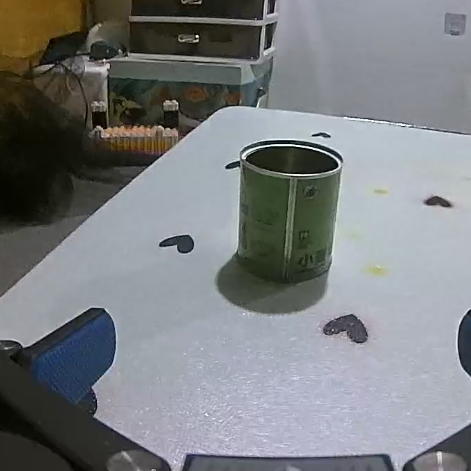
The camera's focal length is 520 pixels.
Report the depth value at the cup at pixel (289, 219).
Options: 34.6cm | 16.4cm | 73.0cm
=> 34.6cm
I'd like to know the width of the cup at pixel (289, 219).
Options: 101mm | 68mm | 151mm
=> 68mm
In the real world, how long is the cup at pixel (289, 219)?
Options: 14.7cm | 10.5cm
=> 10.5cm
